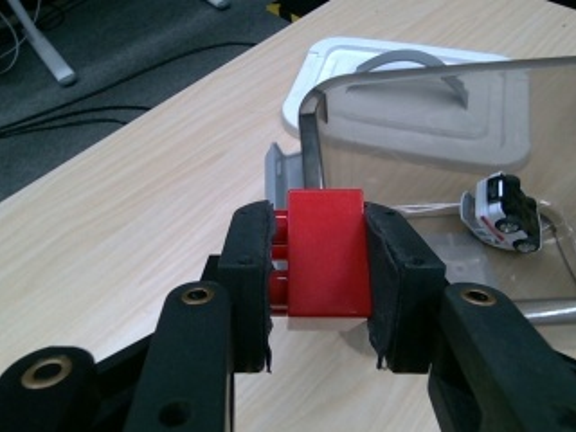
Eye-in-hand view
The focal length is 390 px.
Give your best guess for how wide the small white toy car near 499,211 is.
Looks like 5.9 cm.
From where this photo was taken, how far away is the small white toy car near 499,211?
About 26.9 cm from the camera.
